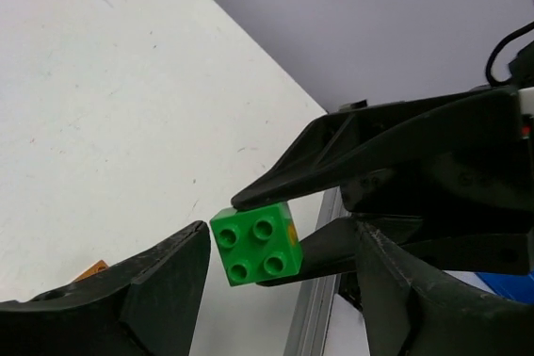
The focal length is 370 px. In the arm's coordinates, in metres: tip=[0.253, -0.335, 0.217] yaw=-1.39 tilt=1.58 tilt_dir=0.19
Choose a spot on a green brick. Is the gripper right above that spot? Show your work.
Green brick: at (256, 240)
Spot straight below the gripper: (267, 238)
Gap right in the picture ≈ -0.001 m
Gap up in the picture ≈ 0.001 m
Picture right, in the arm's axes = (cos(yaw), sin(yaw)) = (cos(-1.39), sin(-1.39)) = (0.180, -0.984)
Picture up, in the arm's axes = (-sin(yaw), cos(yaw)) = (0.984, 0.180)
Move = gap right × picture right + gap up × picture up = -0.001 × (0.180, -0.984) + 0.001 × (0.984, 0.180) = (0.001, 0.001) m
Goal = tip + move = (0.253, -0.335) + (0.001, 0.001) = (0.254, -0.334) m
Length of the move = √(0.001² + 0.001²) = 0.001 m
Lined up (within 0.02 m)? 0.001 < 0.02, so yes
